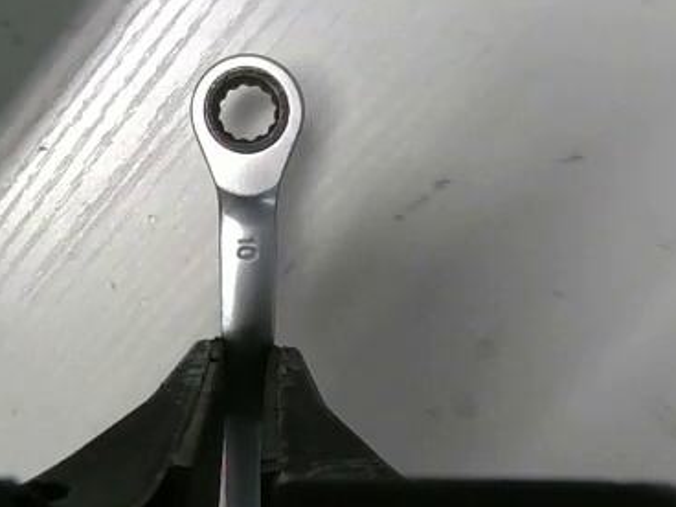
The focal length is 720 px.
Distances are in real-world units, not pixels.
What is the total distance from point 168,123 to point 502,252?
85mm

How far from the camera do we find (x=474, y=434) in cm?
18.4

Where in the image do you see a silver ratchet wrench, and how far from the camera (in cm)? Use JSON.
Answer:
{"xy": [247, 184], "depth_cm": 14.9}

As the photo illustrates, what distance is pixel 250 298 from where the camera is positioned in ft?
0.497

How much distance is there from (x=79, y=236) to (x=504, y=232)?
10.1 cm

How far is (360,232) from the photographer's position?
6.80 inches

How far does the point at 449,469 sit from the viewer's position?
0.184 m

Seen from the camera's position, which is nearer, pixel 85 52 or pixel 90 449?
pixel 90 449

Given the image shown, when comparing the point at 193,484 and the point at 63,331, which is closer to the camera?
the point at 193,484

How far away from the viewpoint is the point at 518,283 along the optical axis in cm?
17.9

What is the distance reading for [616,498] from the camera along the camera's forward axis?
0.034m

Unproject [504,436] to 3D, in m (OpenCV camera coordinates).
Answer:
(0.042, 0.046, 0.185)

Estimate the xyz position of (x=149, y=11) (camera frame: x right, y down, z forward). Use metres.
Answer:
(-0.042, -0.054, 0.160)

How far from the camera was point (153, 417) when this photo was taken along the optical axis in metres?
0.099

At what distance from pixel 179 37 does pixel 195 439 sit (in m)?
0.102

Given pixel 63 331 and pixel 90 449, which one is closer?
pixel 90 449

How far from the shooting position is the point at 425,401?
0.594ft

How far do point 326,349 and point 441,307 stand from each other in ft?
0.098
